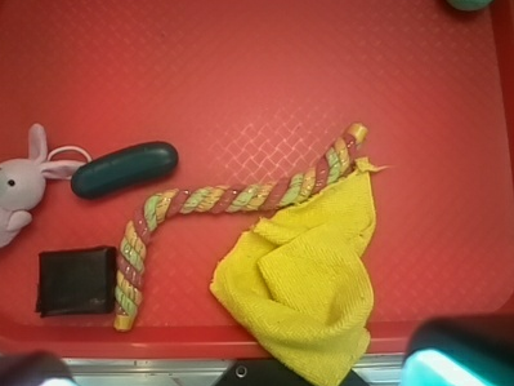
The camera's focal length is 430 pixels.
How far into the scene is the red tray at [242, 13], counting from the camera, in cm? 29.8
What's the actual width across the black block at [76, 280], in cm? 4.8
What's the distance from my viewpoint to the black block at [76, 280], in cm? 26.1
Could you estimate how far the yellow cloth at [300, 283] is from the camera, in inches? 10.2
